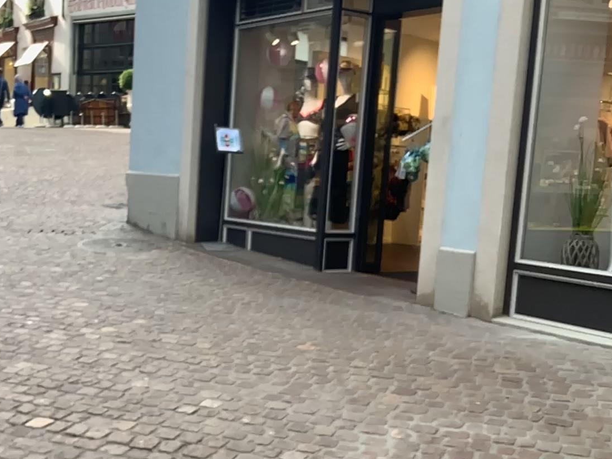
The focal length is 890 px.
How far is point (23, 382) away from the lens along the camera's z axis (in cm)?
397

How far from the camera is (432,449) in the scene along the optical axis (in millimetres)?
3308

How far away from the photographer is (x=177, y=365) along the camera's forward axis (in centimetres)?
427

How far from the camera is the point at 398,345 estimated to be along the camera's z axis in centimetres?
477

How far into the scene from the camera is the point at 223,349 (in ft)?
15.0

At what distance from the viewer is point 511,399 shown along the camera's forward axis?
3.90 m
